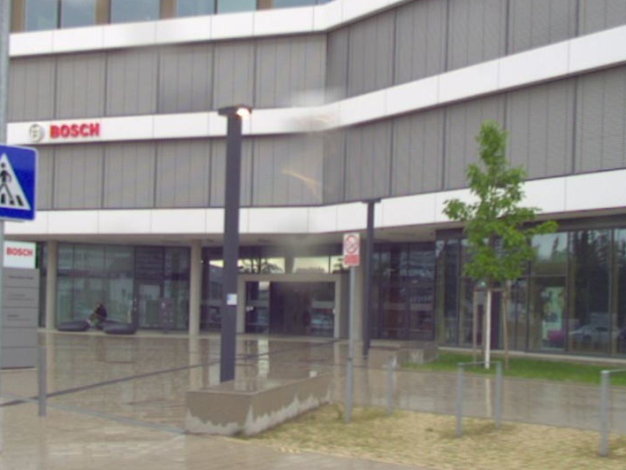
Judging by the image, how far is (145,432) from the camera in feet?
33.1

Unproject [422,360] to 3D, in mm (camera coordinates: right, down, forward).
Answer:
(2712, 3100, 22468)

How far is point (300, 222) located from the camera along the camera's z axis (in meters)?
37.8

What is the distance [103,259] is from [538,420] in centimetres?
3767

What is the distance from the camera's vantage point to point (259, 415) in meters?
9.94

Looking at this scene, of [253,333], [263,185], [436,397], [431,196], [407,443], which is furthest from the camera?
[253,333]

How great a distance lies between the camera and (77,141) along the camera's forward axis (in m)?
41.0

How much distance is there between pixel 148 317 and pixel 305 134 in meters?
18.3

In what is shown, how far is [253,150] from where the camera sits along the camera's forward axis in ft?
128

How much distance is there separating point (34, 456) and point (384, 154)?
19.6 meters

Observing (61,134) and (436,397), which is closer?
(436,397)

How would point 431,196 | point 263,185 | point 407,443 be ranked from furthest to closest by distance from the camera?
point 263,185 → point 431,196 → point 407,443

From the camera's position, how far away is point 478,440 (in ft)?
31.8

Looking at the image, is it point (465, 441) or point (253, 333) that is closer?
point (465, 441)

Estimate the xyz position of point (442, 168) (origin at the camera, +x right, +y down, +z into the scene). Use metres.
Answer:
(4.64, -2.31, 32.93)

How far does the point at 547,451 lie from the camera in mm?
8929

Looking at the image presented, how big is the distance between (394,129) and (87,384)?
21.1m

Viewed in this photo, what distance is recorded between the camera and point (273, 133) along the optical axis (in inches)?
1518

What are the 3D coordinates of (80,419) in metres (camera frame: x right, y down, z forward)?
(-3.06, 2.34, 11.23)

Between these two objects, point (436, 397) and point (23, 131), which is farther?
point (23, 131)

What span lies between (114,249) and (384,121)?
1934 cm

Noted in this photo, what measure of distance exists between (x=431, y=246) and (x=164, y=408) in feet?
103

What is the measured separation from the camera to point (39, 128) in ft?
137
